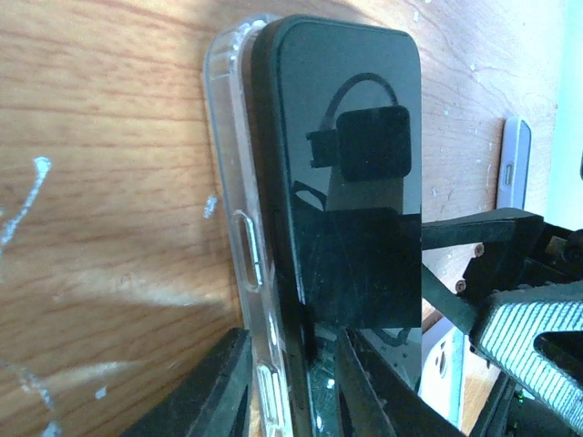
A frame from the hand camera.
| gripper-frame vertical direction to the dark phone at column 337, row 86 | Up. |
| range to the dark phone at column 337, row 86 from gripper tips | 7 centimetres. |
